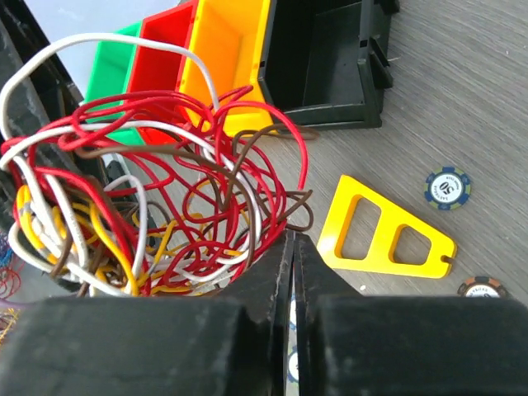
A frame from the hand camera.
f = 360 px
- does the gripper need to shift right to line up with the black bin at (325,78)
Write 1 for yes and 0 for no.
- 1
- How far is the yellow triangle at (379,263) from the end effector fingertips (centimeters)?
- approx 19.6 centimeters
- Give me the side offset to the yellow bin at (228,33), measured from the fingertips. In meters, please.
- Something like 0.095 meters left.
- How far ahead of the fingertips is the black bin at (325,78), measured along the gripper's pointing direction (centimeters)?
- It's 29.2 centimeters.
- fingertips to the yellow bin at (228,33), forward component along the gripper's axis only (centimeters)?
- Close to 40.1 centimeters.
